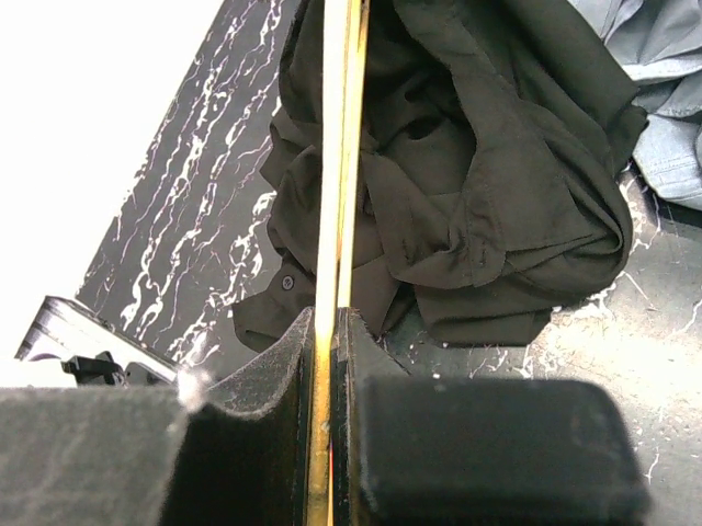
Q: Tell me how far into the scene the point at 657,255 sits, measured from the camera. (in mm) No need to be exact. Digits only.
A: 327
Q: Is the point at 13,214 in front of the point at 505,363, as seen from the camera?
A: nope
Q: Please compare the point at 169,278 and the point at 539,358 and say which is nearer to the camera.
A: point at 539,358
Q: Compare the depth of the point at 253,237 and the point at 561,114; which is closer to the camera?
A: point at 561,114
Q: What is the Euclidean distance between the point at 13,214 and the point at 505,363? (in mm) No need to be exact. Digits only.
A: 604
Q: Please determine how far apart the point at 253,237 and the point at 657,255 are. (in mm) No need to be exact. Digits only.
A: 386
